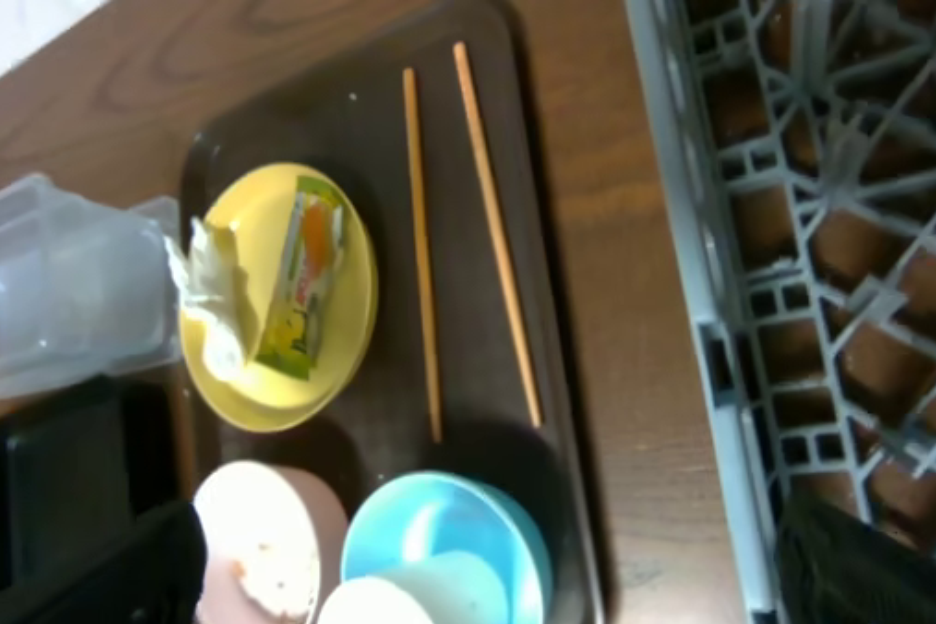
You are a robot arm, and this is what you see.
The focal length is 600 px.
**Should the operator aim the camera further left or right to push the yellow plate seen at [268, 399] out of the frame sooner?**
right

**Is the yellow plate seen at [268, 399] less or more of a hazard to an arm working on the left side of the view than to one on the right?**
more

